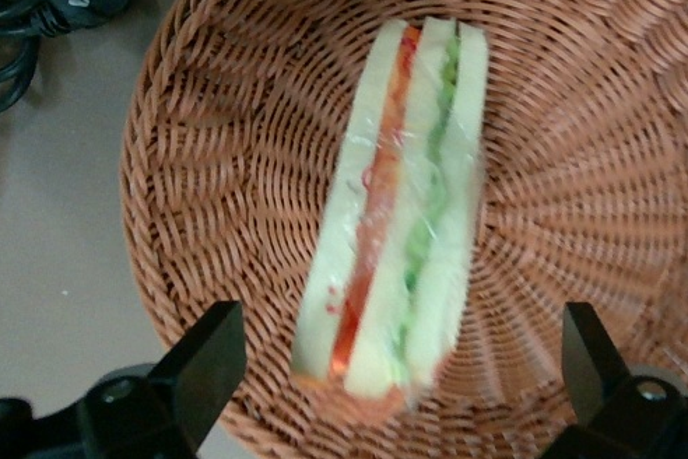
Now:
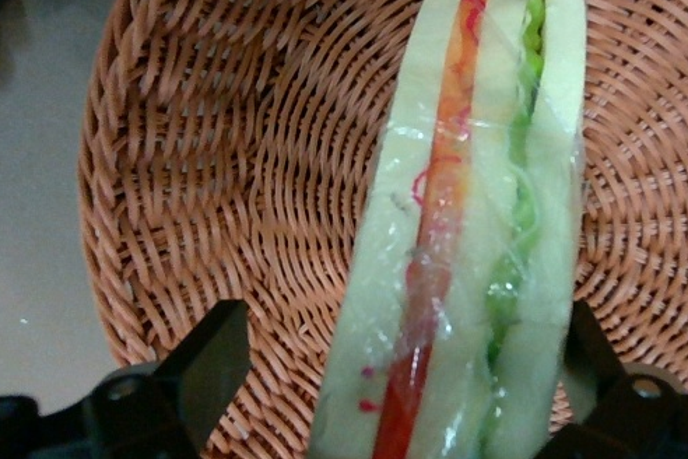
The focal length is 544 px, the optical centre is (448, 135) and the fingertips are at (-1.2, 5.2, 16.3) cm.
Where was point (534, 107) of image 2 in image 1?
[447, 122]
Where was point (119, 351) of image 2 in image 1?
[149, 304]
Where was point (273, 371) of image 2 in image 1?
[265, 326]
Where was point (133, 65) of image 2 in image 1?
[162, 91]
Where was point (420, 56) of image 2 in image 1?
[369, 86]
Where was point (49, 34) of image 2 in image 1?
[92, 61]
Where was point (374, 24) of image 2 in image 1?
[340, 58]
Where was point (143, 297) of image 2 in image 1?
[167, 264]
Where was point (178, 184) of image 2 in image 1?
[192, 178]
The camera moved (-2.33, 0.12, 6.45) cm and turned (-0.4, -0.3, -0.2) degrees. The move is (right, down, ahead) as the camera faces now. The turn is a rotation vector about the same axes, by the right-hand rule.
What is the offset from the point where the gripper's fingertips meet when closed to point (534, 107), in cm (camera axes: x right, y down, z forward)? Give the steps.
Match in image 1: (447, 122)
Lens distortion: small
With the camera's turn undone = (447, 122) rotated by (0.4, 0.3, 0.2) degrees = (450, 118)
Disparity in x = 450 - 534 = -84 px
Pixels from centre = 450 - 448 = 2 px
Depth = (focal length * move right - pixels from centre * move ahead) / disparity = (544 * (-2.33) - 2 * 6.45) / (-84) = (-1267.52 - 12.9) / (-84) = -1280.42 / (-84) = 15.2 cm
Right of the camera = (x - centre x) * depth / focal length = (534 - 448) * 15.2 / 544 = 2.4 cm
Down from the camera = (y - centre y) * depth / focal length = (107 - 135) * 15.2 / 544 = -0.8 cm
Offset = (right, down, depth) - fingertips = (2.4, -0.8, 15.2) - (-1.2, 5.2, 16.3) = (3.6, -6.0, -1.1) cm
Would closing now pinch that exact spot? no
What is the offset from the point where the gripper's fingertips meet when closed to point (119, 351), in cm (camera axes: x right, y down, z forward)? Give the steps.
Match in image 1: (149, 304)
Lens distortion: small
With the camera's turn undone = (149, 304) rotated by (0.4, 0.3, 0.2) degrees = (153, 298)
Disparity in y = 298 - 351 = -53 px
Pixels from centre = 298 - 135 = 163 px
Depth = (focal length * move down - pixels from centre * move ahead) / disparity = (544 * 0.12 - 163 * 6.45) / (-53) = (65.28 - 1051.35) / (-53) = -986.07 / (-53) = 18.6 cm
Right of the camera: about -11.4 cm
Down from the camera: about 7.5 cm
Offset = (right, down, depth) - fingertips = (-11.4, 7.5, 18.6) - (-1.2, 5.2, 16.3) = (-10.2, 2.3, 2.3) cm
Would closing now pinch that exact spot? no
